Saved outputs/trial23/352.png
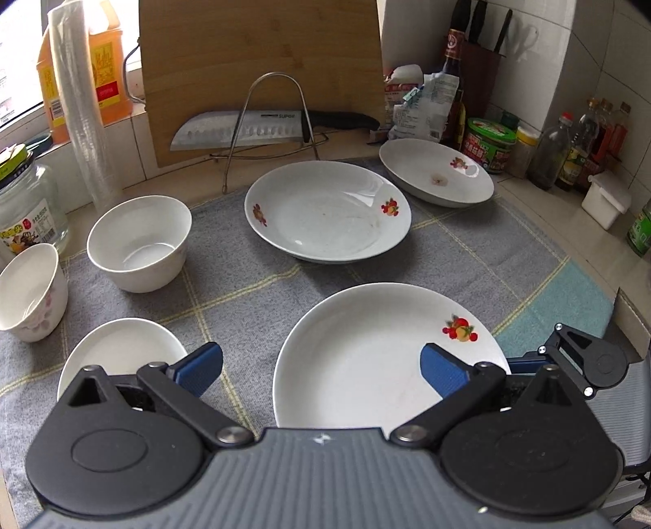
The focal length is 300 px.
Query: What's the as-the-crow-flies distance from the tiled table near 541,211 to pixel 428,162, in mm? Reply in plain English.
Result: That's roughly 229 mm.
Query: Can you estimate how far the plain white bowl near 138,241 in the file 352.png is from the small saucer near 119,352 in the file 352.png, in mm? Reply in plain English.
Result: Roughly 151 mm in a straight line.
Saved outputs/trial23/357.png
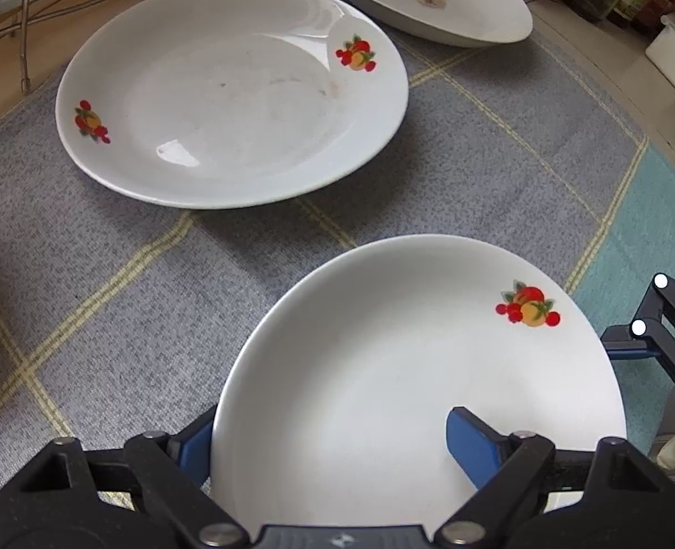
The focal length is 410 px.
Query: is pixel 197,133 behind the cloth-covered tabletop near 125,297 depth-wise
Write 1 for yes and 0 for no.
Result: 1
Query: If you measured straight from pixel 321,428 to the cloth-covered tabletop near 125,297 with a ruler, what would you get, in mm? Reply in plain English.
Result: 100 mm or so.
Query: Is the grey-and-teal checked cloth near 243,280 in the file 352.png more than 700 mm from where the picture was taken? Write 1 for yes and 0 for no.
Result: 0
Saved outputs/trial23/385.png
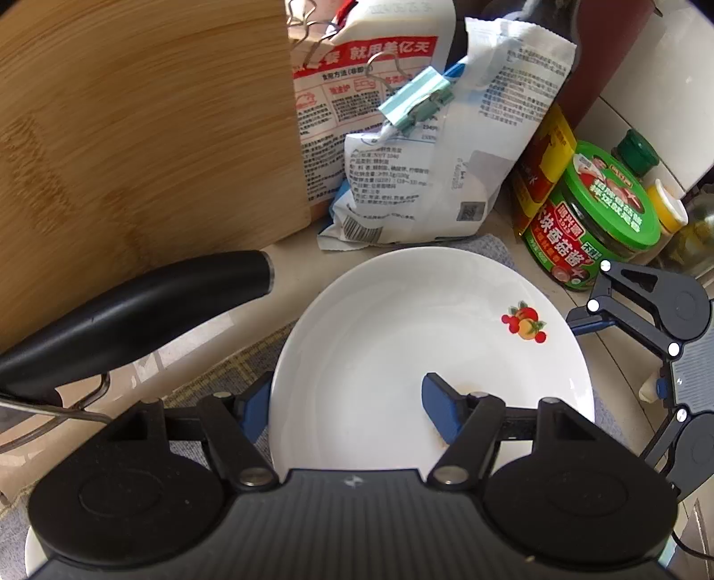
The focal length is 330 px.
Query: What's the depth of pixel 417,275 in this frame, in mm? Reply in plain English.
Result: It's 166 mm away.
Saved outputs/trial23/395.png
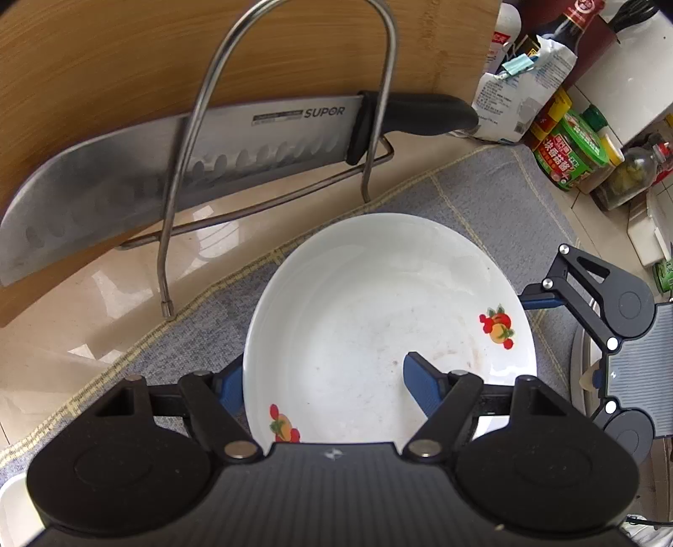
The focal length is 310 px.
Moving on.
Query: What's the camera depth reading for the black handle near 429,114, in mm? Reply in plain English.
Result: The camera is 157 mm from the black handle near 429,114.
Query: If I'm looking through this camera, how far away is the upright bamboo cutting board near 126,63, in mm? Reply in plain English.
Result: That's 62 mm.
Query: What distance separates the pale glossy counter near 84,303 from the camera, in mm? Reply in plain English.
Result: 140 mm.
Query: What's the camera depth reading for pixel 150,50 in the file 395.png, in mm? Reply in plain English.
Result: 65 mm from the camera.
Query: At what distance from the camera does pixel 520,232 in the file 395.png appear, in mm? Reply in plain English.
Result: I'd estimate 261 mm.
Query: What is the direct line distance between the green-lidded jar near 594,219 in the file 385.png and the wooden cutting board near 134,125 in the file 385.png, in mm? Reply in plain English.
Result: Somewhere around 241 mm.
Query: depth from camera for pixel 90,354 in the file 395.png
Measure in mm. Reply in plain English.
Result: Looks like 132 mm.
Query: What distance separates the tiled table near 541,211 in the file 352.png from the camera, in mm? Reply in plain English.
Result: 428 mm.
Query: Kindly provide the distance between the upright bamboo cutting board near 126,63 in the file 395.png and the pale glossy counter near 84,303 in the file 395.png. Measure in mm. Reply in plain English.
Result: Approximately 138 mm.
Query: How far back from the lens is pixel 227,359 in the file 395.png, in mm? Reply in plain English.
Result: 156 mm.
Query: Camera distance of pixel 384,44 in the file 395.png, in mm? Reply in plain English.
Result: It's about 123 mm away.
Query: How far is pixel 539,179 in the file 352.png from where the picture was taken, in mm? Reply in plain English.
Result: 482 mm, roughly.
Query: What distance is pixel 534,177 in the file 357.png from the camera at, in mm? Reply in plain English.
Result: 237 mm, roughly.
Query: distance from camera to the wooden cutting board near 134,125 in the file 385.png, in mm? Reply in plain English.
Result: The wooden cutting board near 134,125 in the file 385.png sits about 76 mm away.
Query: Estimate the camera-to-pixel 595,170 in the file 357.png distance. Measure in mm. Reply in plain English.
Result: About 259 mm from the camera.
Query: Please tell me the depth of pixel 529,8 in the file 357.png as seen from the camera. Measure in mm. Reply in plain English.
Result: 351 mm or so.
